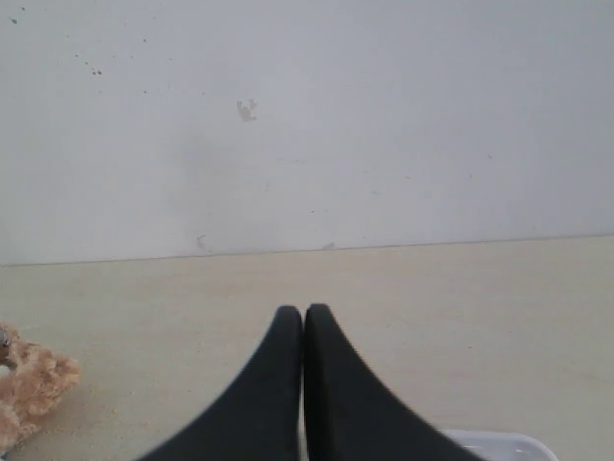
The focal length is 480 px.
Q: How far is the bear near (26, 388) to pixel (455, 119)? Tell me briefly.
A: Pixel (455, 119) lies at a distance from the bear near (26, 388) of about 540 millimeters.
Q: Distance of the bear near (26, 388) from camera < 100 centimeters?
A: Yes
